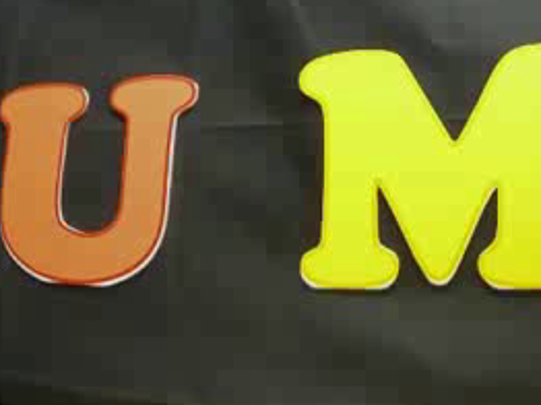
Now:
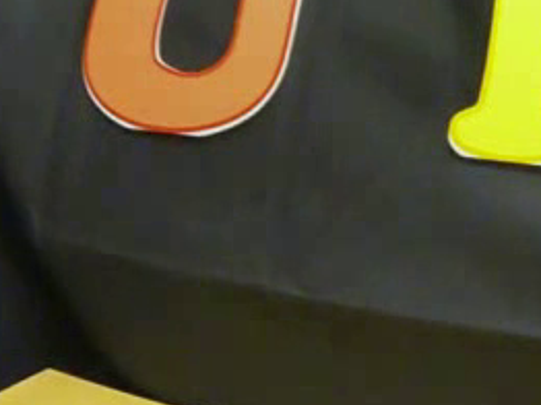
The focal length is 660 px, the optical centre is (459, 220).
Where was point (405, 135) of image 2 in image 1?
[267, 273]
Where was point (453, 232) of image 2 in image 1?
[315, 347]
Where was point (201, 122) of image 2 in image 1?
[104, 274]
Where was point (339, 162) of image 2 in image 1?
[217, 298]
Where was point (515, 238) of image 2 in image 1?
[365, 348]
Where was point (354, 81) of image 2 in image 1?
[219, 231]
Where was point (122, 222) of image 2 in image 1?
[52, 357]
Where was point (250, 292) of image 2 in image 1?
out of view
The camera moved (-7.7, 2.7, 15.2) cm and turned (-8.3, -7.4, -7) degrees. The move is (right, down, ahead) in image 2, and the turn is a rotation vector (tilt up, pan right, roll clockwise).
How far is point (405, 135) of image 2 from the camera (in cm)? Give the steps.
In image 1: (267, 273)
Lens distortion: too large to triangulate
Depth ≈ 61.3 cm
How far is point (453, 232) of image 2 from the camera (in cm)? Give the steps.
In image 1: (315, 347)
Lens distortion: too large to triangulate
Depth ≈ 61.1 cm
